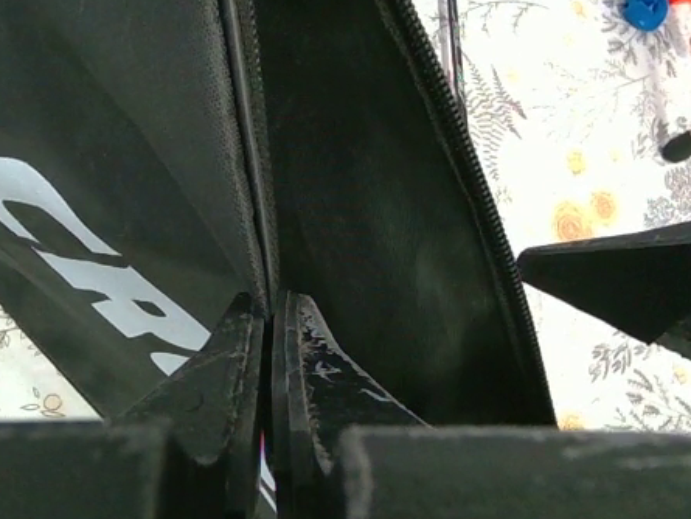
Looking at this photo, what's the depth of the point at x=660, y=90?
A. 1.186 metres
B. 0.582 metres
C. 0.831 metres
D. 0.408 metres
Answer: B
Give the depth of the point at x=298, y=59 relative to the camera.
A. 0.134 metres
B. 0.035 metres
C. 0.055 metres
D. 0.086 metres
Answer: A
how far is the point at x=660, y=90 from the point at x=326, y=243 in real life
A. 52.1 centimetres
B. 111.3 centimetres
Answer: A
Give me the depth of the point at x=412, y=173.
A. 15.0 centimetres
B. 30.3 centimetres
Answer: A
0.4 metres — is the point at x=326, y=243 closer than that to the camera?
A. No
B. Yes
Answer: B
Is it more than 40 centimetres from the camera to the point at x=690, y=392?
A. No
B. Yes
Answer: B
